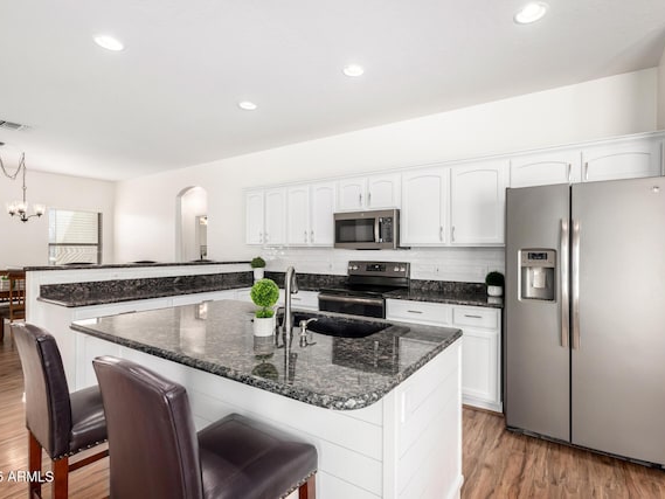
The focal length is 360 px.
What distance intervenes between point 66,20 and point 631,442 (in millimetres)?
4279

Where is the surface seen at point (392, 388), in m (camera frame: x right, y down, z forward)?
(0.18, 0.42, 1.07)

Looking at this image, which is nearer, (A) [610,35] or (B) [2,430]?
(A) [610,35]

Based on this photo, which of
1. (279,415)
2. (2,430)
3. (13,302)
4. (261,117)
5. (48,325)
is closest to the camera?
(279,415)

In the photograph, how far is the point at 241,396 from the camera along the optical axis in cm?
158

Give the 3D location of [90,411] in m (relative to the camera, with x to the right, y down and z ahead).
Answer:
(-1.04, 0.70, 1.59)

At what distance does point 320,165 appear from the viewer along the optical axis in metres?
4.59

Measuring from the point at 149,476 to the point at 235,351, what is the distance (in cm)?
48

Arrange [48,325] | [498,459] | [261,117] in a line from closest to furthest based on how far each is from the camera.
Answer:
1. [498,459]
2. [48,325]
3. [261,117]

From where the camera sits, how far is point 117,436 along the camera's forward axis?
114 centimetres

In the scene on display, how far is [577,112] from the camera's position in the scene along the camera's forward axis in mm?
2983

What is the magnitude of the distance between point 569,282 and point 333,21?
7.33 ft

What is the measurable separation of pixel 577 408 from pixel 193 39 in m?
3.49

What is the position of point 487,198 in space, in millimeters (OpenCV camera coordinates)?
(1350, -446, 3081)

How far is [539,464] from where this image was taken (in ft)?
7.22

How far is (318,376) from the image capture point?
45.2 inches

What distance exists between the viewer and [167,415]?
925 mm

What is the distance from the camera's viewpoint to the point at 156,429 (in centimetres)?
97

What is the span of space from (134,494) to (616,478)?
252 centimetres

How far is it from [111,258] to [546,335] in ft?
26.6

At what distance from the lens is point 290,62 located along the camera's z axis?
8.72ft

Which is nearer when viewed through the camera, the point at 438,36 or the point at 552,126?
the point at 438,36
